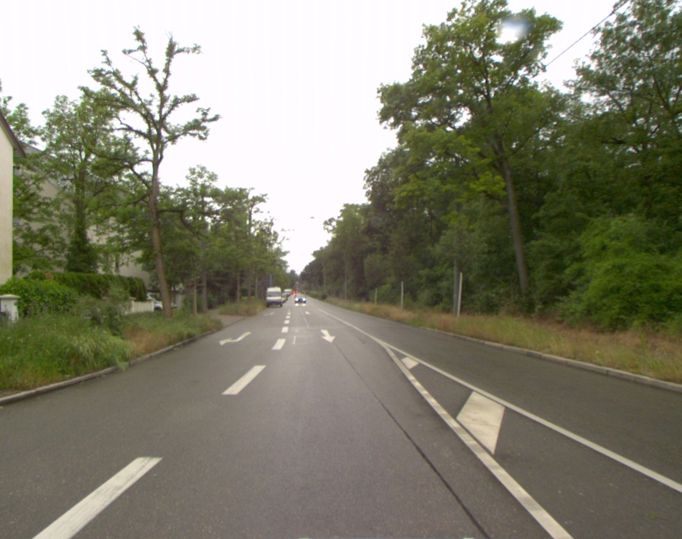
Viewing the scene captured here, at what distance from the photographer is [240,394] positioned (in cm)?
790

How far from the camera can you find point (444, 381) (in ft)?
30.1

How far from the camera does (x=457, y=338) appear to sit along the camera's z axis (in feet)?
58.8

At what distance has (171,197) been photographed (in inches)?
756

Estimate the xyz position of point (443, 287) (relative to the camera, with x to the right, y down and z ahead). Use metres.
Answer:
(8.90, 1.75, 44.02)

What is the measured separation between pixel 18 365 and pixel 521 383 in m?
8.86

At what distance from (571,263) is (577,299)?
276cm

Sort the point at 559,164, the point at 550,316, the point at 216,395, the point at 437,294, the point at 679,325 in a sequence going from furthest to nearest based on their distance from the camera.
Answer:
1. the point at 437,294
2. the point at 559,164
3. the point at 550,316
4. the point at 679,325
5. the point at 216,395

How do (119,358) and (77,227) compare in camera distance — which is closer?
(119,358)

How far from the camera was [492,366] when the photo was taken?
37.1 feet

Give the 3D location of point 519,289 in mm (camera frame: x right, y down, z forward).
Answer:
(10958, 1331, 31296)

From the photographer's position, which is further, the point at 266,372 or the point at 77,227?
the point at 77,227

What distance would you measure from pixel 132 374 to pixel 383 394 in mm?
5777

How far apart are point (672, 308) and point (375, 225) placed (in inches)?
1922

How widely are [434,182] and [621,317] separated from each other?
38.1ft

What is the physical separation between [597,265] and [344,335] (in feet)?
34.9

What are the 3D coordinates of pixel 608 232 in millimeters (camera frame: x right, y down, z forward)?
(11032, -1469, 21330)

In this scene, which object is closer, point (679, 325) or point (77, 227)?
point (679, 325)

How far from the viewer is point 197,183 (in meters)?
17.7

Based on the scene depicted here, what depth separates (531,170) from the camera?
37911 millimetres

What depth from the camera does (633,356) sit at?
33.6 feet

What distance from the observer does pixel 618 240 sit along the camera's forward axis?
2023 centimetres

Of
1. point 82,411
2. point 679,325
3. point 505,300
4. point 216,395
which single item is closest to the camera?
point 82,411
